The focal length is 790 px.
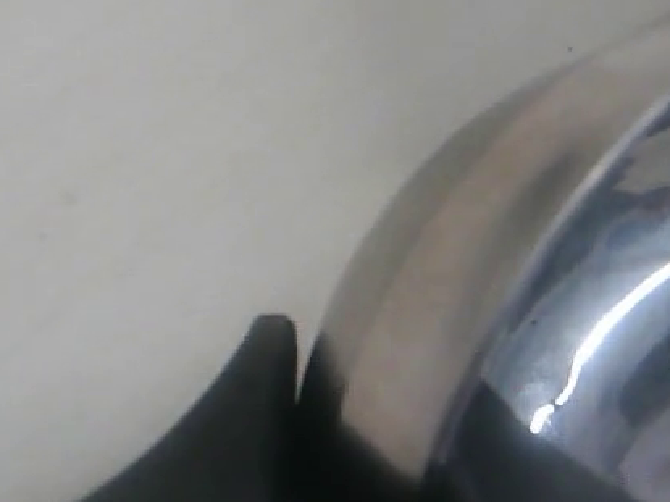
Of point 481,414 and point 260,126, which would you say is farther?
point 260,126

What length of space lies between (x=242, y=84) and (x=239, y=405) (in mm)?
91

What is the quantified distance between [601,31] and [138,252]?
12.4cm

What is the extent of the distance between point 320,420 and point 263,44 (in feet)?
0.319

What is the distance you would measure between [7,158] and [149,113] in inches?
1.11

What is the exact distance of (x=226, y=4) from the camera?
16.7cm

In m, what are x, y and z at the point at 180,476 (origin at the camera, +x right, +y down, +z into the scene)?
(-0.015, 0.022, 0.078)

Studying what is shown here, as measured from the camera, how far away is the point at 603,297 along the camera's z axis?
140 mm

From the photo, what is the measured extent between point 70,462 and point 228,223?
5.5 centimetres

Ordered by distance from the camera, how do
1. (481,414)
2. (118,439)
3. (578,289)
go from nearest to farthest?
(481,414) < (578,289) < (118,439)

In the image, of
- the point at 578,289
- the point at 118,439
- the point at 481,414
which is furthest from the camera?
the point at 118,439

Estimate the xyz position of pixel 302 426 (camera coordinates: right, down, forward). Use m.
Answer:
(-0.004, 0.019, 0.088)

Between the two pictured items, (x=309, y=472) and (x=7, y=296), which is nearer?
(x=309, y=472)

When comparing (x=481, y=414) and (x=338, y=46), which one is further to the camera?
(x=338, y=46)

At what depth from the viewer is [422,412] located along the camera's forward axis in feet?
0.288

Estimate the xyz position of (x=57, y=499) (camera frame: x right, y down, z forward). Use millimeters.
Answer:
(-53, 47, 156)

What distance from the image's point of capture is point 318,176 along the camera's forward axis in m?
0.172

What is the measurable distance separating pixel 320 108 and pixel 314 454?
0.094m

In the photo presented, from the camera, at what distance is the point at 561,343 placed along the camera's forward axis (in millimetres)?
138

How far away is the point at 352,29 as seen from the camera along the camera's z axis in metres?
0.175

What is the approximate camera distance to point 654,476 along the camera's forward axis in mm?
142

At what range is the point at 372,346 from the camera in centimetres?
9.7

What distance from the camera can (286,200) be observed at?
17.0 centimetres
